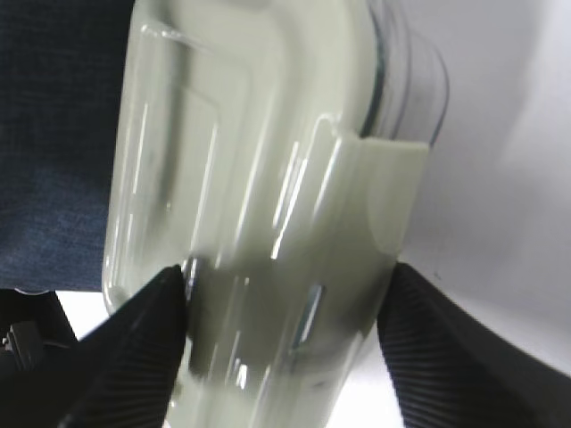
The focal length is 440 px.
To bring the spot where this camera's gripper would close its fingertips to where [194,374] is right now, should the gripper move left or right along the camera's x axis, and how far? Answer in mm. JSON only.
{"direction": "left", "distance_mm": 24}

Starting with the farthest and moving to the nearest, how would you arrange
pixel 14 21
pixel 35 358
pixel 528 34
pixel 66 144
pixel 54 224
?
pixel 35 358, pixel 54 224, pixel 66 144, pixel 14 21, pixel 528 34

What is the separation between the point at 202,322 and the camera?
0.11 metres

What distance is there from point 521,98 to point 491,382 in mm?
73

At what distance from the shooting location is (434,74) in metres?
0.13

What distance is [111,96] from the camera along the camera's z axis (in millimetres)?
152

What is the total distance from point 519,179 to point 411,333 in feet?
0.16

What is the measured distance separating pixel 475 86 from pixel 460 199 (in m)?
0.03

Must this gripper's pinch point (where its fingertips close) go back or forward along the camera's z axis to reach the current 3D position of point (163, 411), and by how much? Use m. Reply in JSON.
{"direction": "back", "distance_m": 0.021}

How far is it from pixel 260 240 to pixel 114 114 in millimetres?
90

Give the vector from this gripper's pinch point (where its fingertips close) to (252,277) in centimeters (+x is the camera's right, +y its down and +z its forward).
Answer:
(-0.7, -0.7, -2.2)

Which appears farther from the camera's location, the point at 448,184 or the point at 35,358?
the point at 35,358

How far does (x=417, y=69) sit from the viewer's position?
128 mm

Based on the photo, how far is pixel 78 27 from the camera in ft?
0.45

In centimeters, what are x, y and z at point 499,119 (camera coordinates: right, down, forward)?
(5.5, -2.0, 11.4)

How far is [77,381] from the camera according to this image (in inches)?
2.67

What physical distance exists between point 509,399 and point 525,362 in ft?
0.04

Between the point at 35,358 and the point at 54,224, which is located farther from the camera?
the point at 35,358

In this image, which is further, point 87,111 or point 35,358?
point 35,358

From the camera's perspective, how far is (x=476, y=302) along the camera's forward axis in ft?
0.40

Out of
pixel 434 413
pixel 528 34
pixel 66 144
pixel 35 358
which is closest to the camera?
pixel 434 413

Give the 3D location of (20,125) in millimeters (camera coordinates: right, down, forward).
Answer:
(-87, -24, 143)

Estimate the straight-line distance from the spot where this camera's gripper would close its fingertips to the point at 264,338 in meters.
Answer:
0.02

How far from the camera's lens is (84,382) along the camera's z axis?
0.07 meters

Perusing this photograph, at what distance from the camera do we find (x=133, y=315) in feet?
0.29

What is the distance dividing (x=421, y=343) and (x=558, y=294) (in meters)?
0.04

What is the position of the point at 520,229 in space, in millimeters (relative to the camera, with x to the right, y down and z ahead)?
(59, 8, 112)
